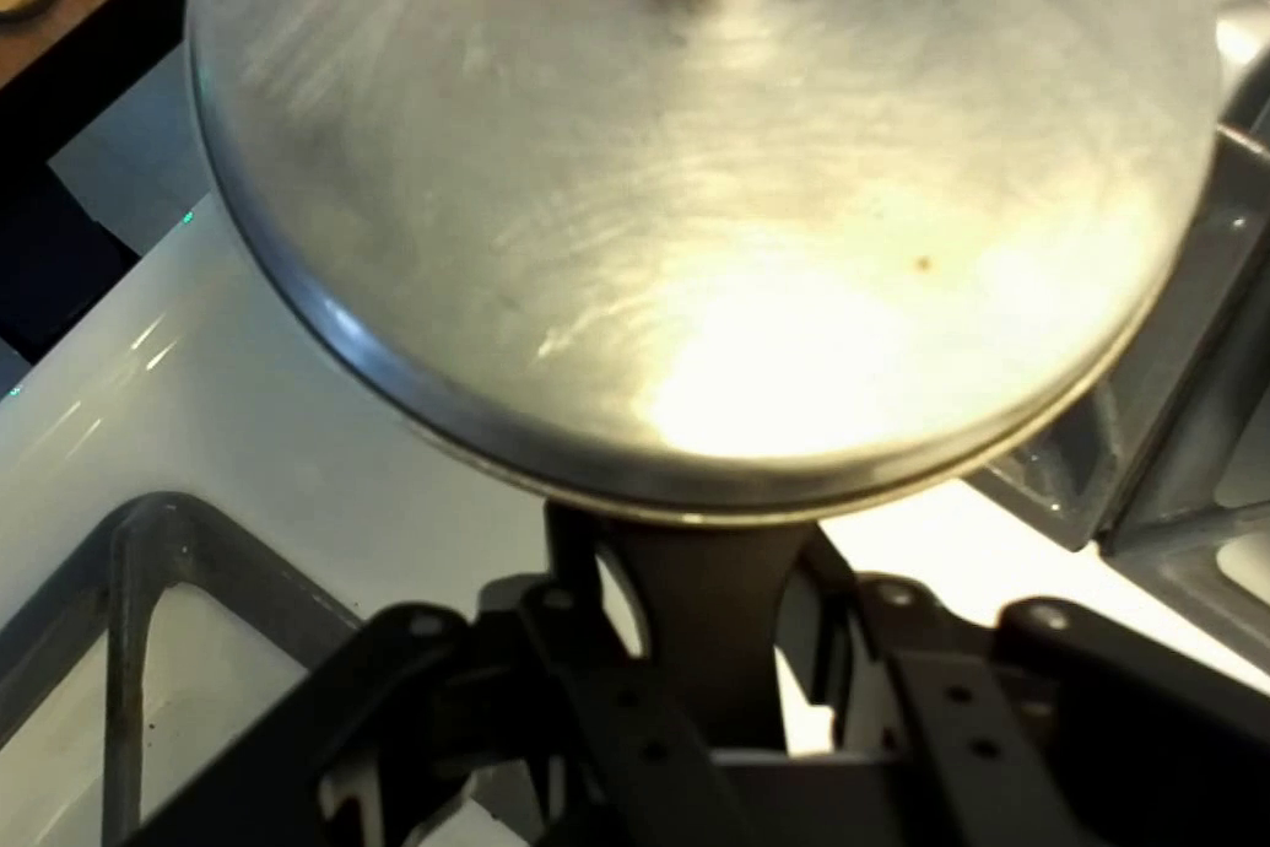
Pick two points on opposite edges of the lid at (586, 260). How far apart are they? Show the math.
Real span ≈ 12.0 cm
Opposite edges: (260, 260), (1168, 260)
Span in the image = 1168 - 260 = 908 px
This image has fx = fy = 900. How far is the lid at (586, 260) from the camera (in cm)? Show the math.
Depth = focal length × real span / span in the image = 900 × 12.0 / 908 = 11.9 cm
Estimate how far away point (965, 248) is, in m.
0.118
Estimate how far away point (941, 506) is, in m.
0.267
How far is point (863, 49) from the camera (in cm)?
11.9
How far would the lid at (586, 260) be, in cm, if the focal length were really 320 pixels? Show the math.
Depth = focal length × real span / span in the image = 320 × 12.0 / 908 = 4.2 cm
